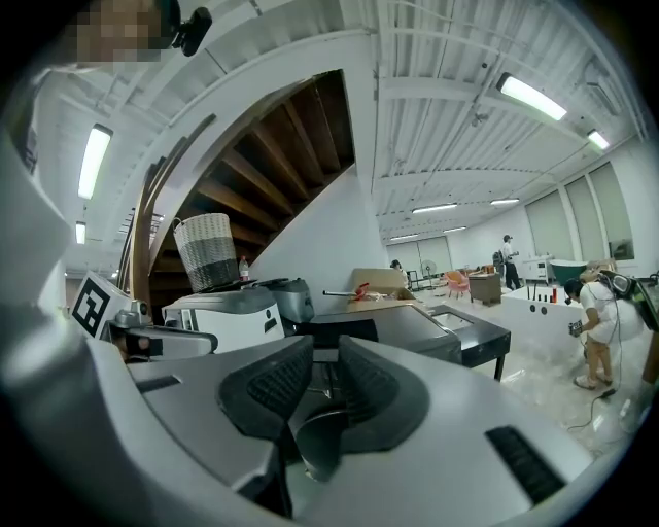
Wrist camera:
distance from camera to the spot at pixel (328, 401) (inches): 15.3
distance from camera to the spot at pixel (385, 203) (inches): 137.9
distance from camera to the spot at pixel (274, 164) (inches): 47.3
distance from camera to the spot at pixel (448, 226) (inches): 178.6
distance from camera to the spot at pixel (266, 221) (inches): 67.1
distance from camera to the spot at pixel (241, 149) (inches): 37.9
